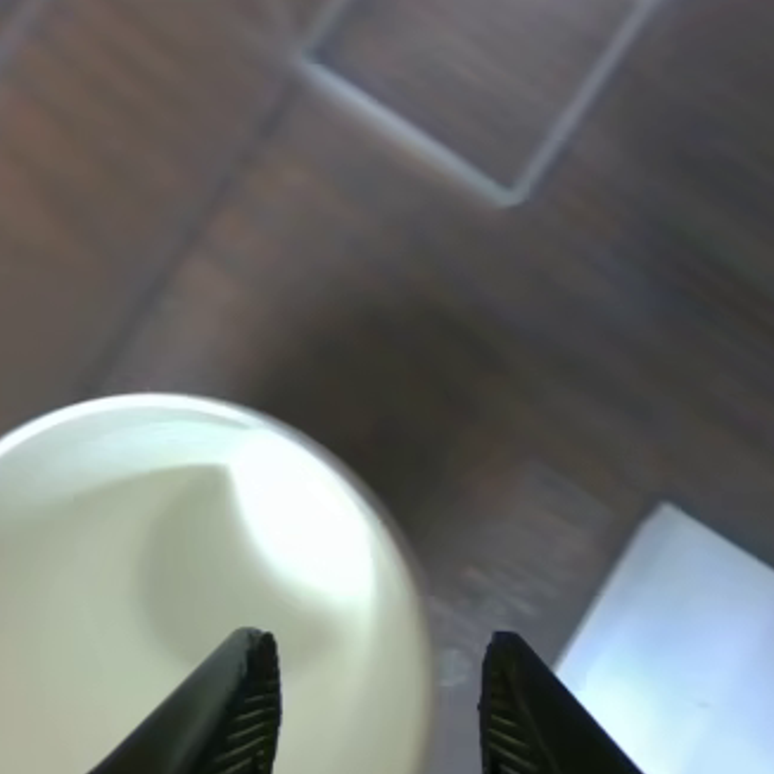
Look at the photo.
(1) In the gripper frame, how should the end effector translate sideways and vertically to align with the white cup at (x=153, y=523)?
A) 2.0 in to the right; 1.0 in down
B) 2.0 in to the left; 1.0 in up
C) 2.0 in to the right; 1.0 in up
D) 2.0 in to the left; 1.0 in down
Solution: D)
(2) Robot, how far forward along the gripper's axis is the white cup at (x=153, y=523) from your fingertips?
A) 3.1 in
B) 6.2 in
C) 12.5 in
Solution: A)
